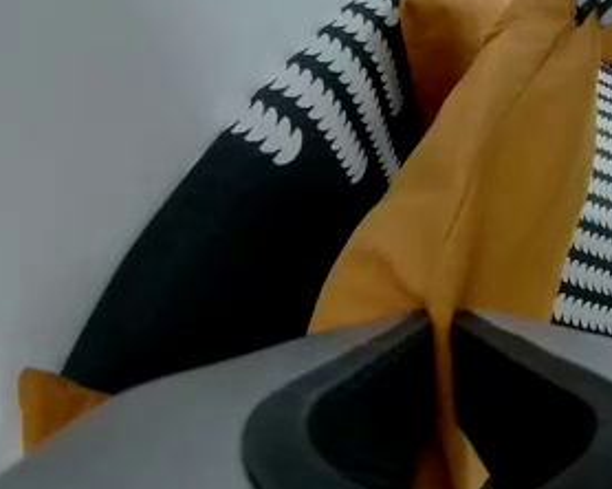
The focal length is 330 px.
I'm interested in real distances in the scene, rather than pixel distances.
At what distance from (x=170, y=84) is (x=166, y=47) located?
33 mm

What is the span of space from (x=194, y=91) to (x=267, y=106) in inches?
3.10

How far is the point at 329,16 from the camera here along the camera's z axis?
1.265ft

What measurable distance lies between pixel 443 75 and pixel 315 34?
0.182 m

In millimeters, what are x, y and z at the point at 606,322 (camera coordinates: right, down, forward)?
(479, 169, 422)

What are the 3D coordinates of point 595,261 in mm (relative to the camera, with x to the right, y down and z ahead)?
(494, 61, 451)

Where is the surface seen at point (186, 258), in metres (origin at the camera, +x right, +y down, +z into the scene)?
(-0.109, 0.015, 0.325)

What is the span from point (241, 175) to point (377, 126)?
20.2cm

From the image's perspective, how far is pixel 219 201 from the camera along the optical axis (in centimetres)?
33.2

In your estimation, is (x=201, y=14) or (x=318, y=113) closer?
(x=201, y=14)

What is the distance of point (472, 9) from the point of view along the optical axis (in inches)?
12.69

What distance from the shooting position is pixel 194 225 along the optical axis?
0.326 meters

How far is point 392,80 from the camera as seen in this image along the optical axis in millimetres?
417

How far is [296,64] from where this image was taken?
358 mm

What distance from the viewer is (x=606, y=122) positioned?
51.2 cm

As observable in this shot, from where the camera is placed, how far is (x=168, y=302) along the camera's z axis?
12.68 inches

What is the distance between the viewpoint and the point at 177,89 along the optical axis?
0.285 meters

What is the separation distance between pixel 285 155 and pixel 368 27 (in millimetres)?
216

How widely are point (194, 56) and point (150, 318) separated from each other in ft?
0.753
